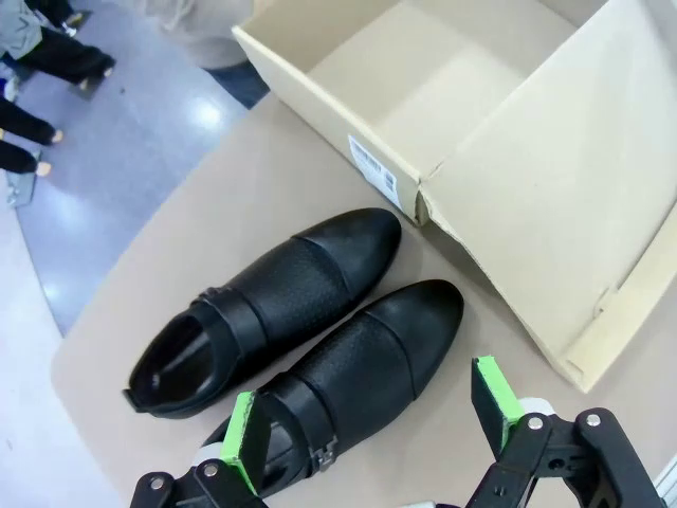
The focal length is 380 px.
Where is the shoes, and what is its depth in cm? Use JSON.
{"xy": [293, 293], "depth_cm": 29.4}
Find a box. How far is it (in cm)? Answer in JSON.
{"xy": [423, 74], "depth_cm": 35.1}
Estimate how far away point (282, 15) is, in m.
0.27
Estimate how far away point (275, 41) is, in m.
0.29
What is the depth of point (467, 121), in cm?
34.2
